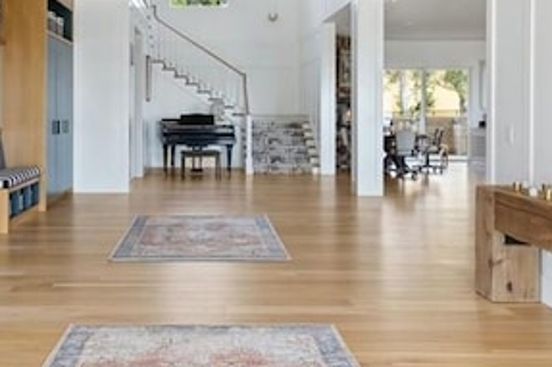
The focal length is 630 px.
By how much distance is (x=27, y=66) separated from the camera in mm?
6648

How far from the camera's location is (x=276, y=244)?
5.56 metres

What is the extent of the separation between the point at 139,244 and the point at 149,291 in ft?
4.42

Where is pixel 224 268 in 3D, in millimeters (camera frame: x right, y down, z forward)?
(-402, 617, 4756)

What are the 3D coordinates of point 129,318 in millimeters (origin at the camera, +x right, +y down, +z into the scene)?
(-835, 754, 3582)

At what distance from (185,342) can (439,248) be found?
3.02m

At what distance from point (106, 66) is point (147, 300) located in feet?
17.2

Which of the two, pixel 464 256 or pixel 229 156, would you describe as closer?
pixel 464 256

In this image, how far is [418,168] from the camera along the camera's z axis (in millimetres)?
12168

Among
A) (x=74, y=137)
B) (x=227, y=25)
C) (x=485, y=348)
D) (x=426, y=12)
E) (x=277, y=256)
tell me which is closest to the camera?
(x=485, y=348)

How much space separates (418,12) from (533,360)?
795cm

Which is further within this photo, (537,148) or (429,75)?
(429,75)

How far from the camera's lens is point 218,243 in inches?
220

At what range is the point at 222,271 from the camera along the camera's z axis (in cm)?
465

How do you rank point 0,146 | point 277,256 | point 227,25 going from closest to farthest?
point 277,256
point 0,146
point 227,25

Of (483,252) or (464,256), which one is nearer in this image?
(483,252)

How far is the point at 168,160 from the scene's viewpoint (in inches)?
482

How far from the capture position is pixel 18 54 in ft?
21.7

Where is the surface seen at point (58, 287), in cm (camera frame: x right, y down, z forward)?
(-145, 69, 413)

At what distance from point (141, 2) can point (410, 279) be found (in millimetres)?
7219

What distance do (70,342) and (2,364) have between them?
357 mm

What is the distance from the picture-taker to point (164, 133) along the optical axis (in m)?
11.6

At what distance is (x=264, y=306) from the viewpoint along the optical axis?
12.8 ft
